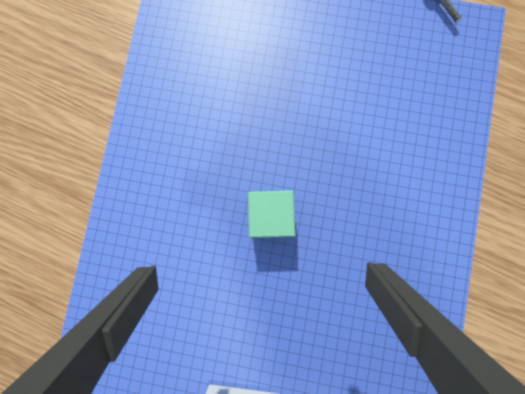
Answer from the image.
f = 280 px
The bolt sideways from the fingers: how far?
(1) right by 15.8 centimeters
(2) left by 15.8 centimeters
1
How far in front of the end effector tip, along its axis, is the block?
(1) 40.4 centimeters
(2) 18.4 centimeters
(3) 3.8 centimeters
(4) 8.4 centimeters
4
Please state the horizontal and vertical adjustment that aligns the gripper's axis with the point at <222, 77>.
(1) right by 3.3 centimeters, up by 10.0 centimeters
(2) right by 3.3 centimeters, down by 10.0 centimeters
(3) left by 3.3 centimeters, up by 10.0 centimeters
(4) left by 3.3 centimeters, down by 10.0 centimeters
3
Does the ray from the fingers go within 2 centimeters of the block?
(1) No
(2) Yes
2
